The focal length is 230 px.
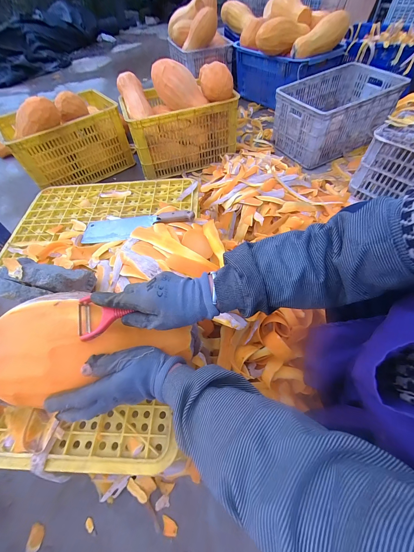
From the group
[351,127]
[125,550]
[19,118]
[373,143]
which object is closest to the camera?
[125,550]

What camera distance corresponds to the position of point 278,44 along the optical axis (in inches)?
62.39

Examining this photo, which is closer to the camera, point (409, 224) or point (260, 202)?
point (409, 224)

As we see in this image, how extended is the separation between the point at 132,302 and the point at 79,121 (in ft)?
4.070

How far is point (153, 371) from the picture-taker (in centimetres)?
29.1

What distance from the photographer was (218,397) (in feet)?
0.793

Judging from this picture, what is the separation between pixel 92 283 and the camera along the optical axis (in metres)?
0.471

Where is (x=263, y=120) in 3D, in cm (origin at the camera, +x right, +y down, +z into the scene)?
(37.9, -103.6, 151.4)

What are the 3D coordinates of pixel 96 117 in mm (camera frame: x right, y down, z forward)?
(-548, -787, 1123)

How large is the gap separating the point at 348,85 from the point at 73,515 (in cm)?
232.0

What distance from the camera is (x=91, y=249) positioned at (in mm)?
566

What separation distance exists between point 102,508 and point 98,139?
1.446 m

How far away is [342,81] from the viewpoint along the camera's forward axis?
142.3cm

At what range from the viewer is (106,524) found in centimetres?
50.0

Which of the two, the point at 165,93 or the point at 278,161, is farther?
the point at 165,93

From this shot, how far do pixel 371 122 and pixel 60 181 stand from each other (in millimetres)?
1675

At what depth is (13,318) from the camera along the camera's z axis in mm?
298

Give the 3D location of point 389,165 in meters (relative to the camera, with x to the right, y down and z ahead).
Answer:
(0.645, -0.391, 0.801)

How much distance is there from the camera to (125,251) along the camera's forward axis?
1.635 feet

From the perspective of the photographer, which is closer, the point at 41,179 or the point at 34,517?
the point at 34,517

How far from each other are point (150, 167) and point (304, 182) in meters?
0.756

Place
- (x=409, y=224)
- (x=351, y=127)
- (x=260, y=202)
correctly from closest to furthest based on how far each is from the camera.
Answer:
1. (x=409, y=224)
2. (x=260, y=202)
3. (x=351, y=127)

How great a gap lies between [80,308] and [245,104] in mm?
2177
